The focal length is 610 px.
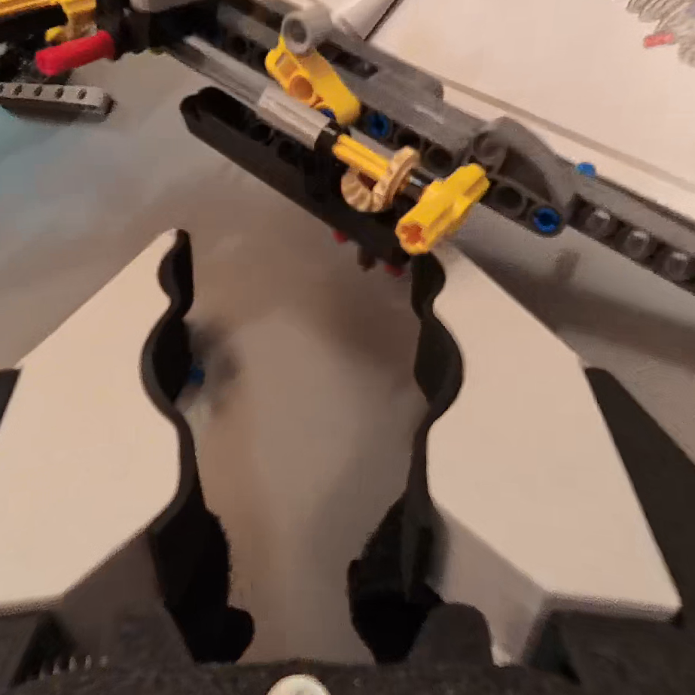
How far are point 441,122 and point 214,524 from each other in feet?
0.401

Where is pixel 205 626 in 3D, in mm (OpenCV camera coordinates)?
(-39, 73, 166)

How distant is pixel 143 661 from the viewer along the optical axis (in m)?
0.058

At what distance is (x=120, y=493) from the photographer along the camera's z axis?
7.3cm

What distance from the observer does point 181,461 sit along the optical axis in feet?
0.253

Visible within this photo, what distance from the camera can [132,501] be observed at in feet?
0.237

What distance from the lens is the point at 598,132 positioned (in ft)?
0.490

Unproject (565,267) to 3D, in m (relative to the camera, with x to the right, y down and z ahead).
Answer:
(0.052, -0.020, 0.149)

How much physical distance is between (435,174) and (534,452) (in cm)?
6.1

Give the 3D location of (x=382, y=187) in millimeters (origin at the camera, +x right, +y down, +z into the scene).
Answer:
(6, -30, 111)

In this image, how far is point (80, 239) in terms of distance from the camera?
0.750ft

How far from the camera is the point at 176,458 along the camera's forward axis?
77 millimetres

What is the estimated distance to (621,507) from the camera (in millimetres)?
75

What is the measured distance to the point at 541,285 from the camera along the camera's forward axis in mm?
151

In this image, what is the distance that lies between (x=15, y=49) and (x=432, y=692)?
325mm
